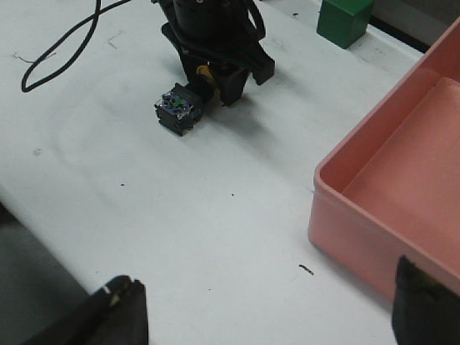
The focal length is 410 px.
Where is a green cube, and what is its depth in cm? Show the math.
Position in the image: (343, 18)
Opposite edges: (319, 15), (366, 25)
Size in pixels = √((366 − 319)² + (25 − 15)²) = 48 px
Actual size ≈ 6.2 cm
Distance = focal length × actual size / size in pixels = 410 × 6.2 / 48 = 53.0 cm
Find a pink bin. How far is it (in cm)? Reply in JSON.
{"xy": [425, 183], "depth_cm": 42.1}
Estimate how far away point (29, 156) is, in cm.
41.0
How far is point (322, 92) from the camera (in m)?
0.491
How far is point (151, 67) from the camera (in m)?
0.491
